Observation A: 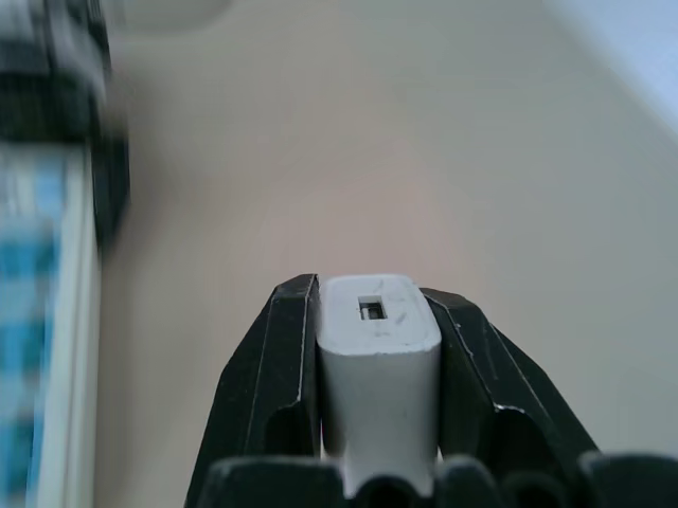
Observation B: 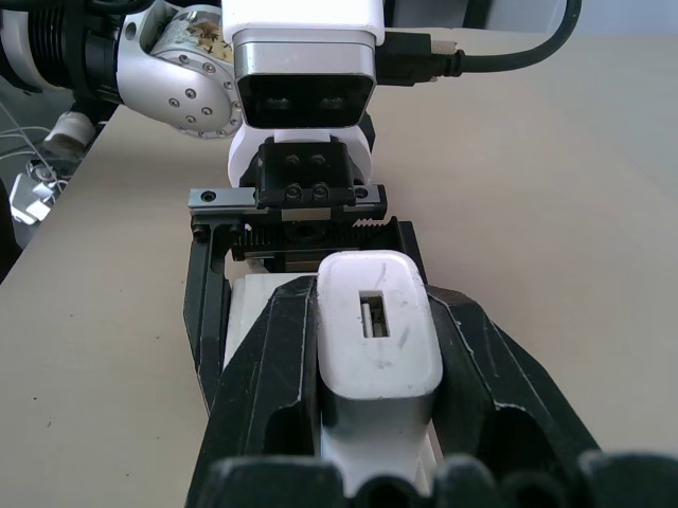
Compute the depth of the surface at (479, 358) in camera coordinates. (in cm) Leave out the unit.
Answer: 6.6
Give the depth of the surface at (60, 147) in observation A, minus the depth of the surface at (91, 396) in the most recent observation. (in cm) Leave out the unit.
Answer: 4.5
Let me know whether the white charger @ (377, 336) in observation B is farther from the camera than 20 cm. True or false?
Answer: False
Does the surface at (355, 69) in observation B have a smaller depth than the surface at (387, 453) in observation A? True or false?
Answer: False
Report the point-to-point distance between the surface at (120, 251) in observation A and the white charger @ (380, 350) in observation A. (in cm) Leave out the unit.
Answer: 17.8
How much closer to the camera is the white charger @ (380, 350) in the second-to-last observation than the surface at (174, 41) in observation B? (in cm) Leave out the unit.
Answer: 14.9
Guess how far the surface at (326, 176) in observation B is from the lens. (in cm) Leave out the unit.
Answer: 15.6
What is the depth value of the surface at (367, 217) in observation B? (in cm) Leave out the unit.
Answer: 16.2
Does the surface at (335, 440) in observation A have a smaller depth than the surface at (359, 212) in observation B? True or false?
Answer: True
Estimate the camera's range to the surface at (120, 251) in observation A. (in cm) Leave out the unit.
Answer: 20.7
